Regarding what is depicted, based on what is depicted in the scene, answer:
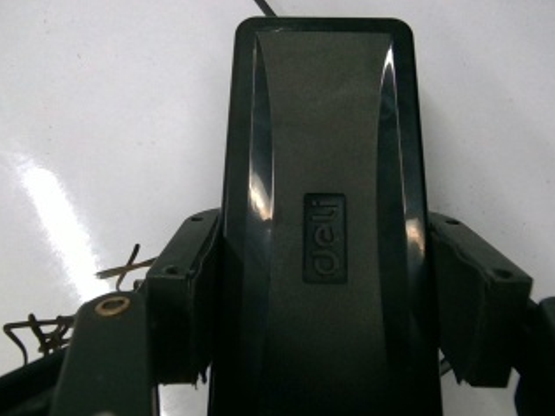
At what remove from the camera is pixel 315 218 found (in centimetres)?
7.8

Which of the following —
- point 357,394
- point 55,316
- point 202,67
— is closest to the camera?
point 357,394

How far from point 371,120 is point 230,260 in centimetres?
4.3

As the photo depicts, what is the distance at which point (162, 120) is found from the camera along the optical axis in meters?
0.130

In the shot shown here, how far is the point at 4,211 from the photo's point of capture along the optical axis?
0.401ft

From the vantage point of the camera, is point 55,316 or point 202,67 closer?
point 55,316

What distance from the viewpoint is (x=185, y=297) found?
0.062 meters

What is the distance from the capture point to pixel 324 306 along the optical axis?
0.073 m

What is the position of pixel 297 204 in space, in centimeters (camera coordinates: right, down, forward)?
(0.4, -0.1, 7.9)

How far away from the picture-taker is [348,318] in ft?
0.237

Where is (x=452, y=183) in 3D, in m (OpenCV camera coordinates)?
(0.057, -0.008, 0.124)

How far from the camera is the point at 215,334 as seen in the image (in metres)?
0.074

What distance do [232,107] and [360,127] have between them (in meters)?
0.029

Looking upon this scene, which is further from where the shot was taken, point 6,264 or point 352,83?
point 6,264

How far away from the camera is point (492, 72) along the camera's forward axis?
0.135m

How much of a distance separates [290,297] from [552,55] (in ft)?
0.449

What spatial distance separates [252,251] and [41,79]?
11.2 cm

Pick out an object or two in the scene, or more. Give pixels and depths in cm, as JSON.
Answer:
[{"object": "eraser", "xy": [322, 227], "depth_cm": 7.7}]
